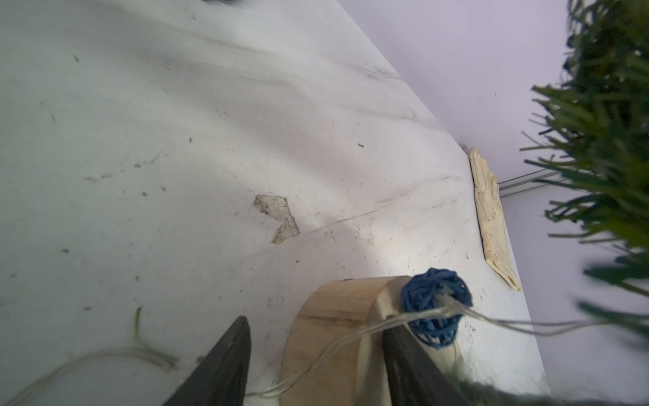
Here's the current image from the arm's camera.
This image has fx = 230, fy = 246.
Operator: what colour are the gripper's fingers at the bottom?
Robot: black or dark grey
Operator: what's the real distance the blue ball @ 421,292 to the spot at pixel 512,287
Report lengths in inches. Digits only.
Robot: 18.5
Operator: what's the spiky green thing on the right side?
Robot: it looks like a bit of artificial greenery with plastic needles, like a fake pine branch.
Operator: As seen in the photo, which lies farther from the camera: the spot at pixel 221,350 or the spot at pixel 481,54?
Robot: spot at pixel 481,54
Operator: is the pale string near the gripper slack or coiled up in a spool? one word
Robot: slack
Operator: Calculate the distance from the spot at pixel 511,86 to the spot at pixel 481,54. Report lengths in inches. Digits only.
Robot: 3.5
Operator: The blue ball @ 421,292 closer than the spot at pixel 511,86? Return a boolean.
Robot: True
